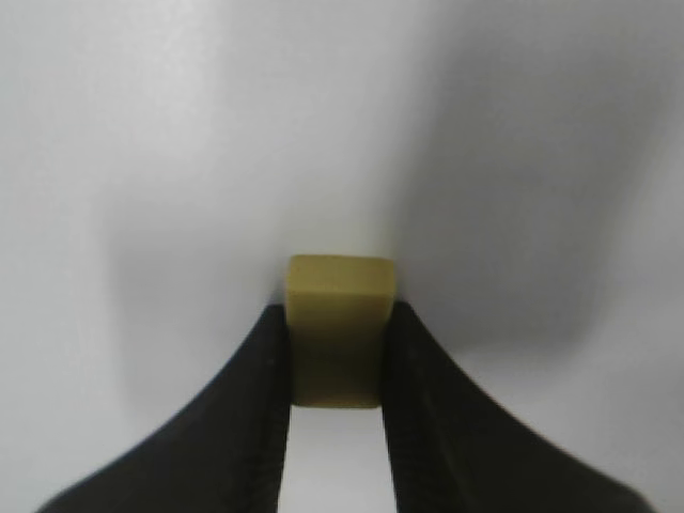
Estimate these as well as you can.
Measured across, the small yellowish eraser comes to 2 centimeters.
